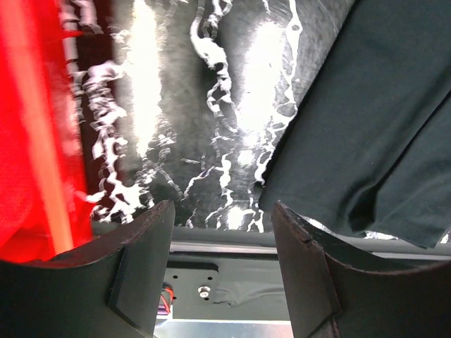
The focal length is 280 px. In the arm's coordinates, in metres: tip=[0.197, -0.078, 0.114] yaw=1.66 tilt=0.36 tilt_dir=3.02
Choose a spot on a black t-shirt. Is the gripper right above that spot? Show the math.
Black t-shirt: at (373, 127)
Going straight down, the gripper lands at: (215, 135)
Gap right in the picture ≈ 0.141 m
Gap up in the picture ≈ 0.005 m
Picture right, in the arm's axes = (cos(yaw), sin(yaw)) = (cos(1.66), sin(1.66)) = (-0.089, 0.996)
Picture up, in the arm's axes = (-sin(yaw), cos(yaw)) = (-0.996, -0.089)
Move = gap right * picture right + gap up * picture up = 0.141 * (-0.089, 0.996) + 0.005 * (-0.996, -0.089) = (-0.018, 0.140) m
Target = tip + move = (0.197, -0.078) + (-0.018, 0.140) = (0.179, 0.062) m
Length of the move = sqrt((-0.018)^2 + 0.140^2) = 0.141 m
Lined up (within 0.02 m)? 0.141 >= 0.02, so no
